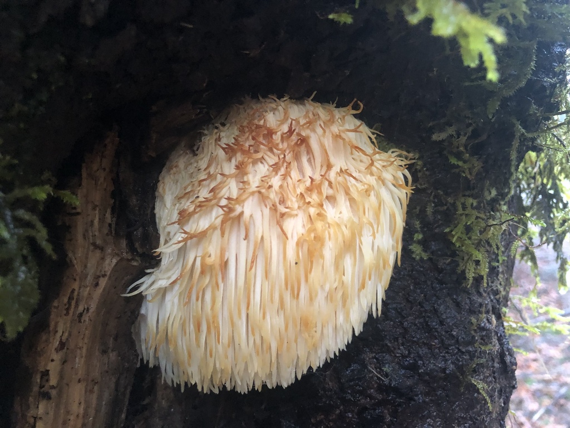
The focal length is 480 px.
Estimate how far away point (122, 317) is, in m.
0.282
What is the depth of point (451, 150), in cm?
31.1
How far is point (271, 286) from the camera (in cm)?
23.7
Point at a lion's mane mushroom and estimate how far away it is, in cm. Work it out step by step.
Position in the image: (270, 244)
Endpoints: (174, 383), (357, 112)
Span in pixels = sqrt((357 - 174)**2 + (383 - 112)**2) = 327 px
Real span ~ 17.0 cm
Depth = focal length * real span / span in pixels = 480 * 17.0 / 327 = 25.0 cm
